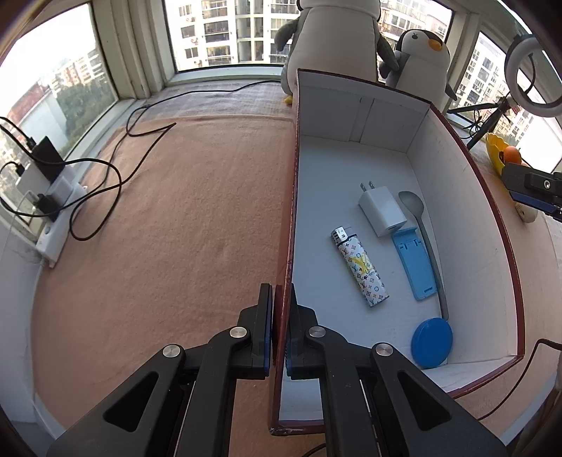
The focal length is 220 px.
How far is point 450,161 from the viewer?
178 mm

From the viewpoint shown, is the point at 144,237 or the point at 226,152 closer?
the point at 144,237

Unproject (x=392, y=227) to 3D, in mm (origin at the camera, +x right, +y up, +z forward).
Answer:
(117, 6, 196)

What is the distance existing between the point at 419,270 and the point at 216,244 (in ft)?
0.689

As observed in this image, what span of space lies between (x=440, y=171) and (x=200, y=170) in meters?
0.299

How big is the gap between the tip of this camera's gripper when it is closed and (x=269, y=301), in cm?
3.5

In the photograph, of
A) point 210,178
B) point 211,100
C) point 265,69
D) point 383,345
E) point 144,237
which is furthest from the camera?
point 265,69

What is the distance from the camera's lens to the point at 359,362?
0.214 ft

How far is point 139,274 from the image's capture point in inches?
7.31

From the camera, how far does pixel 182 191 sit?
235 millimetres

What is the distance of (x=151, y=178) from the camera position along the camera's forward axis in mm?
246

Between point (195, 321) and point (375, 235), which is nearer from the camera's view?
point (195, 321)

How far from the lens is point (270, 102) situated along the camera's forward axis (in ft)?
1.109

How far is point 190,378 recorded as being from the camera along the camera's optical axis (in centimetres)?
6.1

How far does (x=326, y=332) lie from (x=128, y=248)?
222mm

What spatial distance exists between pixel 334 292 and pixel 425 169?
21.0 centimetres

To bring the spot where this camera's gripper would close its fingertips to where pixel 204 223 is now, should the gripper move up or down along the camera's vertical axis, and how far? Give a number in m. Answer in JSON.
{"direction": "up", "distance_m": 0.045}

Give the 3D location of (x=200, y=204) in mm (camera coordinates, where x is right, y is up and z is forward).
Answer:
(-84, 32, 226)

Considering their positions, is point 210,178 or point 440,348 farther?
point 210,178

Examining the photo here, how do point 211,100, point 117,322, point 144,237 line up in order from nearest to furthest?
point 117,322 → point 144,237 → point 211,100

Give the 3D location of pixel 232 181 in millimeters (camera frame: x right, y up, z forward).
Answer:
(-51, 60, 242)

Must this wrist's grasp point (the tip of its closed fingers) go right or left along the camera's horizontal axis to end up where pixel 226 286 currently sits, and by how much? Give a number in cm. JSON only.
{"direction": "left", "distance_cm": 4.4}

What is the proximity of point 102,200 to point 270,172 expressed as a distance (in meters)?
0.239

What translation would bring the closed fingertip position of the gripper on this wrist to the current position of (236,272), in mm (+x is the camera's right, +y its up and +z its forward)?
(-36, -1, 61)

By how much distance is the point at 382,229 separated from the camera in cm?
19.8

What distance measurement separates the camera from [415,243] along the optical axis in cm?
20.3

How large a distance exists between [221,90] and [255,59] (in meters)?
0.129
